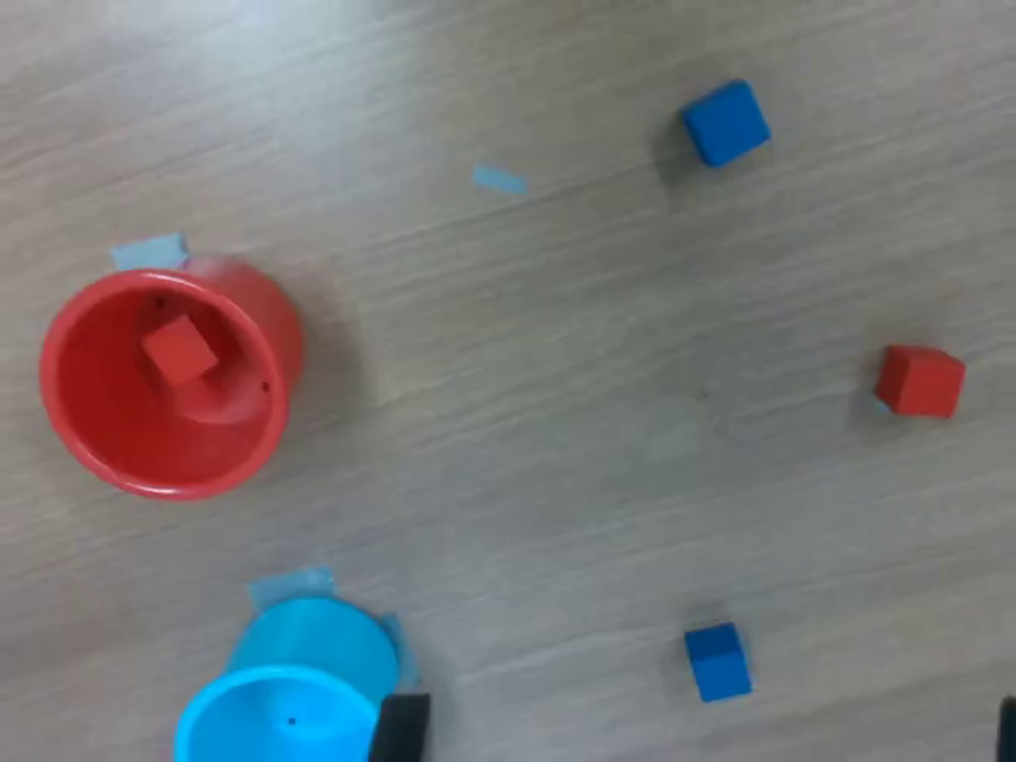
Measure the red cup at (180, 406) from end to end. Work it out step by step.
Physical span ≈ 9.3 cm
Edge pixels: (154, 270), (198, 497)
Span in pixels = √((198 − 154)² + (497 − 270)²) = 231 px
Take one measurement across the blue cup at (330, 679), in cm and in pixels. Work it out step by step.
Physical span ≈ 8.9 cm
Edge pixels: (216, 679), (397, 679)
Span in pixels = 397 − 216 = 181 px
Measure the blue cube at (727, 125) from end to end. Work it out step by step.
Physical span ≈ 2.7 cm
Edge pixels: (712, 94), (741, 154)
Span in pixels = √((741 − 712)² + (154 − 94)²) = 67 px
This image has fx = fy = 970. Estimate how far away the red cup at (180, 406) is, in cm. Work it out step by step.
Depth = focal length × physical span / span in pixels = 970 × 9.3 / 231 = 39.1 cm
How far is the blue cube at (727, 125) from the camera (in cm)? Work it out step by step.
Depth = focal length × physical span / span in pixels = 970 × 2.7 / 67 = 39.1 cm
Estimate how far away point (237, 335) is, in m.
0.444
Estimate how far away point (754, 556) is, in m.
0.485
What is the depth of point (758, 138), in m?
0.395
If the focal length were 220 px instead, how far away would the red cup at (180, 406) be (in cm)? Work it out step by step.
Depth = focal length × physical span / span in pixels = 220 × 9.3 / 231 = 8.9 cm
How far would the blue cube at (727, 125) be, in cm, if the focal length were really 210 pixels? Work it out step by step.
Depth = focal length × physical span / span in pixels = 210 × 2.7 / 67 = 8.5 cm
